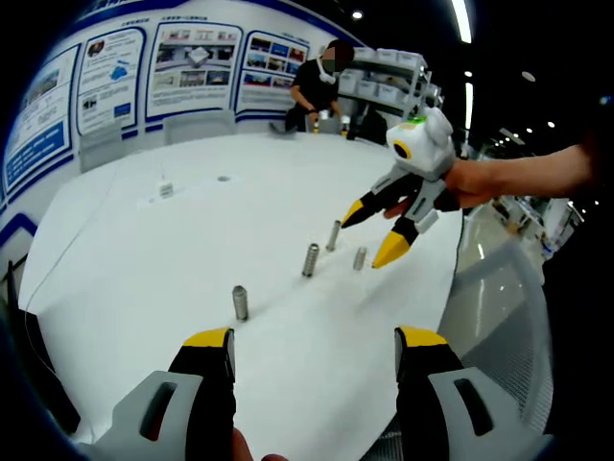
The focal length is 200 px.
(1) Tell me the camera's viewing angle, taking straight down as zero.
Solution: 55 degrees.
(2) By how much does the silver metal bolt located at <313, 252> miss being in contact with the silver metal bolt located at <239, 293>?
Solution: 4 inches.
